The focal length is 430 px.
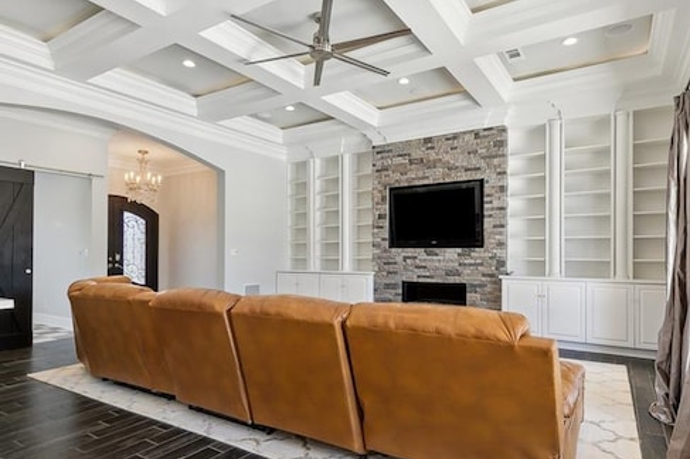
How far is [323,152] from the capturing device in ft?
24.1

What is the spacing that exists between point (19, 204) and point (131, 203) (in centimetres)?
320

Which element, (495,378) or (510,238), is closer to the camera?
(495,378)

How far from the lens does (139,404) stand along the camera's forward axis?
10.9 ft

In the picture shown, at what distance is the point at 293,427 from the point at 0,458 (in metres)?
1.68

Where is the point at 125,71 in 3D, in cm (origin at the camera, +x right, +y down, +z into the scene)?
(-246, -176, 509)

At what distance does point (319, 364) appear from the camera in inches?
87.7

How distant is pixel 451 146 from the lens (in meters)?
6.03

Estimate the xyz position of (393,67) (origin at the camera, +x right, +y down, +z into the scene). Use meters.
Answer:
(0.48, -1.59, 4.36)

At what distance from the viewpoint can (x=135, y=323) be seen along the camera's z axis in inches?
128

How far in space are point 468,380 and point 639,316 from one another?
3742 millimetres

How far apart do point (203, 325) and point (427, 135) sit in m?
4.54

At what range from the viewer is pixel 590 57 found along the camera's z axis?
456 cm

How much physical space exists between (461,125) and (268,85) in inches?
104

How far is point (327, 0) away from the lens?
3077mm

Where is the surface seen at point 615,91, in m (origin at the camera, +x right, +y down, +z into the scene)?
(3.06, -1.55, 4.85)

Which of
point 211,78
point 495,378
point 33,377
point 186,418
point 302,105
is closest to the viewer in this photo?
point 495,378

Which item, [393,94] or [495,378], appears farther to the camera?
[393,94]

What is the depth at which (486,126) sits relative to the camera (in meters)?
5.73

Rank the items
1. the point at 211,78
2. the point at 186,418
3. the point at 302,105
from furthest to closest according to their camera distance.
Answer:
the point at 302,105 → the point at 211,78 → the point at 186,418

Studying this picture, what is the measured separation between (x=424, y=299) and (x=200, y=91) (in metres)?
4.08

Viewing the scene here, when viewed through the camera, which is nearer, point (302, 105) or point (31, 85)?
point (31, 85)

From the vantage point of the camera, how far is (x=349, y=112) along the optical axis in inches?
231
